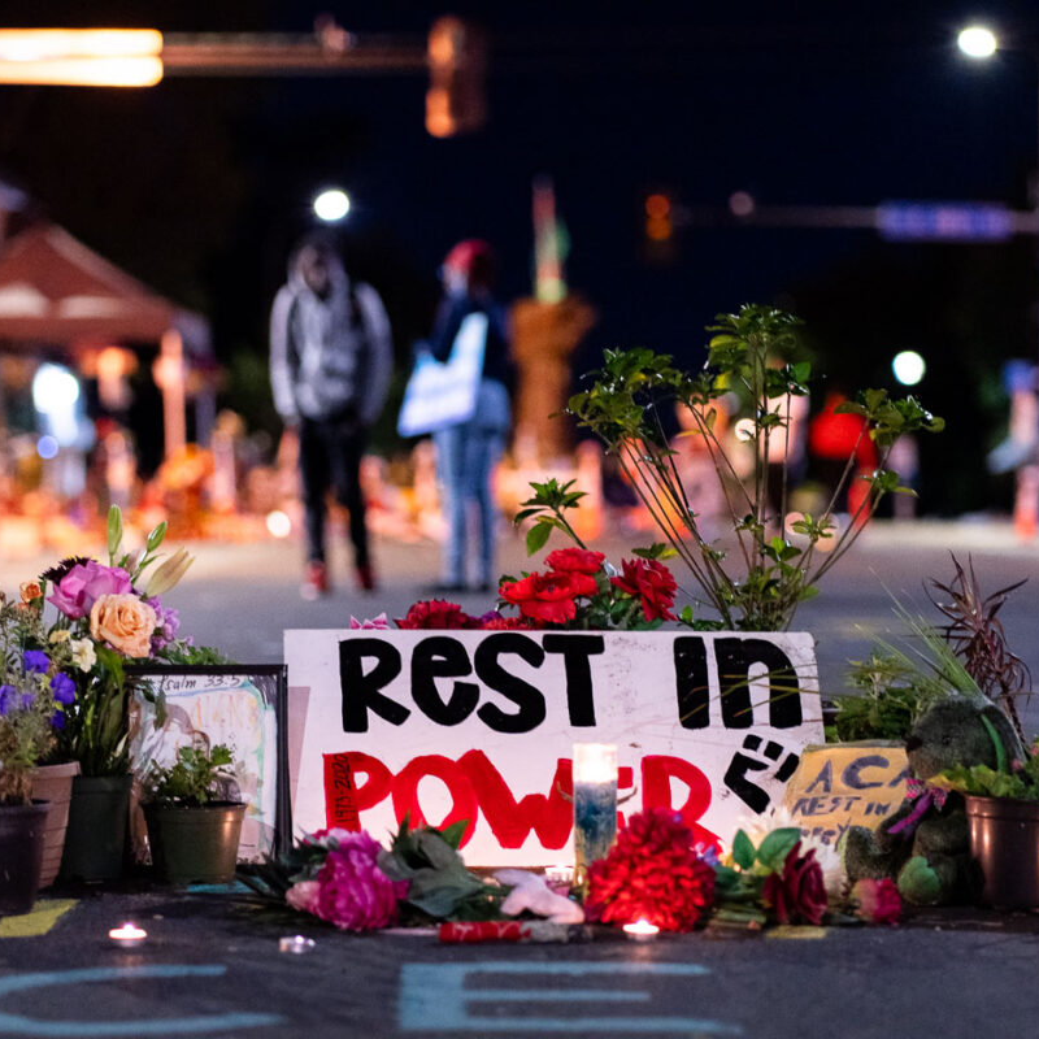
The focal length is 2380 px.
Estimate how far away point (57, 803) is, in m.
6.54
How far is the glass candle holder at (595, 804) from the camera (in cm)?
638.7
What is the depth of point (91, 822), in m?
6.74
